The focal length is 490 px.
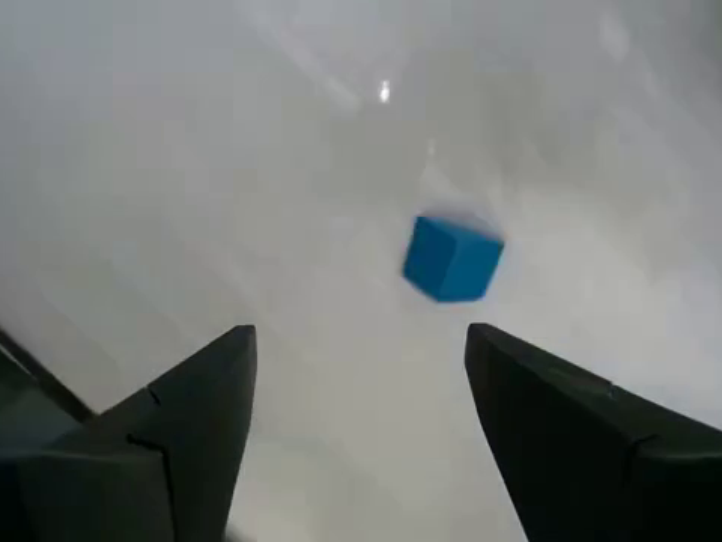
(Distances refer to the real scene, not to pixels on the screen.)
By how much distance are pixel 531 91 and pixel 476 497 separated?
221mm

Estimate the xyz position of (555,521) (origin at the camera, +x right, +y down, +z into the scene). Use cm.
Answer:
(3.1, 4.0, 7.9)

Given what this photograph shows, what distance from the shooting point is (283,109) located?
22.5cm

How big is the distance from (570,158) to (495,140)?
0.03 meters

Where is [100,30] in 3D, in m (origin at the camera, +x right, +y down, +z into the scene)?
(-0.128, -0.117, 0.228)

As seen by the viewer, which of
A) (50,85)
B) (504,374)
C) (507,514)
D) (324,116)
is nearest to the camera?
(504,374)

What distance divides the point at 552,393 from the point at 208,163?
21.0 cm

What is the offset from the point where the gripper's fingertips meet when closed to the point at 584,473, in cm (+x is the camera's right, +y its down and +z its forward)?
(2.9, 1.1, -3.8)

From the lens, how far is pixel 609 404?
74 mm

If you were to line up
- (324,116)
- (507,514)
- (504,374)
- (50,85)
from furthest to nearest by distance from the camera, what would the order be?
(507,514) → (50,85) → (324,116) → (504,374)

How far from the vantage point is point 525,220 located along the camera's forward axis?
22.1 cm

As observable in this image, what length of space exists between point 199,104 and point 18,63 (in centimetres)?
10.7

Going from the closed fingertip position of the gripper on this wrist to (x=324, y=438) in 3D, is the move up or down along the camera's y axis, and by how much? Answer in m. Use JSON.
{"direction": "down", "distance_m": 0.084}

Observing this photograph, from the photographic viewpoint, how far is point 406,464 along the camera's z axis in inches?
11.41

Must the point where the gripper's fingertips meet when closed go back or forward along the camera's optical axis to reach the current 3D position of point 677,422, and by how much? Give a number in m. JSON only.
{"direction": "back", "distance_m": 0.040}

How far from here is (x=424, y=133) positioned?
21.6cm

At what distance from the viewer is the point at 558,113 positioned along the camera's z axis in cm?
20.2

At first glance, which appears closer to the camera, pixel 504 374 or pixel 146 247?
pixel 504 374

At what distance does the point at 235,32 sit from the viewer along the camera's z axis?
0.22 m

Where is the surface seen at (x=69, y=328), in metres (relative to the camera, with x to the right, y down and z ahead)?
(-0.194, 0.038, 0.311)

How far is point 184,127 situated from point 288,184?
0.197 feet

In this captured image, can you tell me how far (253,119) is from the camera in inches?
9.04

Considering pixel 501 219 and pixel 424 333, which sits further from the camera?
pixel 424 333

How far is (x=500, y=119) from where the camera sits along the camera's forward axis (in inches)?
8.17

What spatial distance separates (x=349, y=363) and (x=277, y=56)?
0.16 meters

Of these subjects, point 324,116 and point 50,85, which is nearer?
point 324,116

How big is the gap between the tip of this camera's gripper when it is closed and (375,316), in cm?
14.7
